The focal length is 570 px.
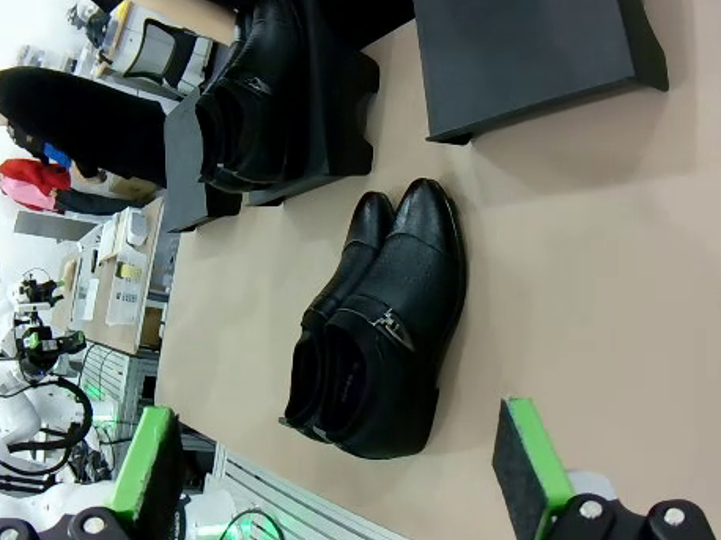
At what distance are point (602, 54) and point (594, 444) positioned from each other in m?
0.284

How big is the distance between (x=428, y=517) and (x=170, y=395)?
764 millimetres

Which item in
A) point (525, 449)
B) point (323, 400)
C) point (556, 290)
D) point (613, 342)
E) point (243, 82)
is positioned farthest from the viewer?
point (243, 82)

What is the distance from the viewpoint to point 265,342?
820 mm

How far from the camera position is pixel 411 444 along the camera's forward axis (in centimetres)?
51.4

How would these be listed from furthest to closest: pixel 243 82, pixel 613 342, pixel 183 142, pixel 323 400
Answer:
1. pixel 183 142
2. pixel 243 82
3. pixel 323 400
4. pixel 613 342

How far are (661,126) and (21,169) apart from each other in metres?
5.498

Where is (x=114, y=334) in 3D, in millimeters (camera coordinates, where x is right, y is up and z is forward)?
(-1044, -278, 2256)

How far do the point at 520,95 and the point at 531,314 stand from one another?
17.9cm

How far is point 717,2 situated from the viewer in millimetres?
351

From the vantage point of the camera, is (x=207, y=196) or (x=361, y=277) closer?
(x=361, y=277)

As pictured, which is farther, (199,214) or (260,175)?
(199,214)

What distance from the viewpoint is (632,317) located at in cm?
38.5

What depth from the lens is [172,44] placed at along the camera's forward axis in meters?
4.103

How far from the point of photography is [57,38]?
5.056 metres

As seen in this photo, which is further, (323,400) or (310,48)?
(310,48)

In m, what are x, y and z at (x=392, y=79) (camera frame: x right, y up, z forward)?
(0.043, 0.240, 0.692)

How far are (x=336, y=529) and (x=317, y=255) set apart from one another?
0.422 metres

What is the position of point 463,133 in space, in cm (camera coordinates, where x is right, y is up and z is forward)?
(9.4, 12.3, 50.0)

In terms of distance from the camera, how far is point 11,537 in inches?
3.14

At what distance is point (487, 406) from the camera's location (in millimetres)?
477

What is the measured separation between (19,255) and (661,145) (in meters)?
5.323

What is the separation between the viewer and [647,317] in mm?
374
